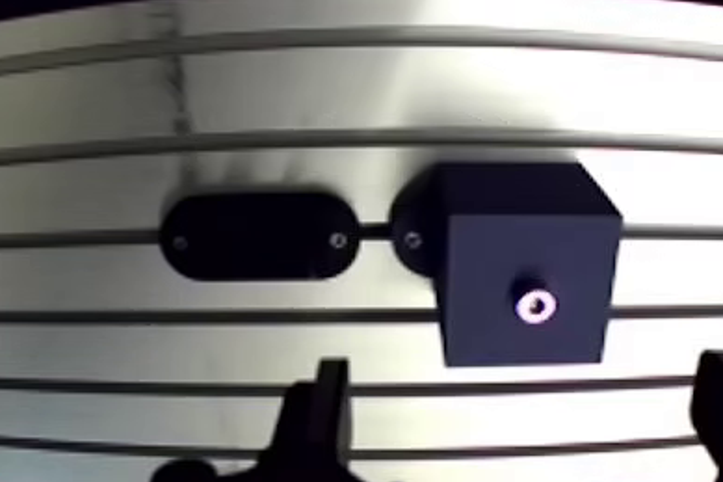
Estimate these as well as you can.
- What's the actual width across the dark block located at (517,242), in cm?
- Somewhere near 7.5 cm.
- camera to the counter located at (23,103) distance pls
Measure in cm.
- Looks like 32.7 cm.
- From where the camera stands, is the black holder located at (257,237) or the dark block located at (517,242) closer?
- Pretty sure it's the dark block.
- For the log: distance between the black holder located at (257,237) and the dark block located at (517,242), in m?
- That's roughly 0.132 m.
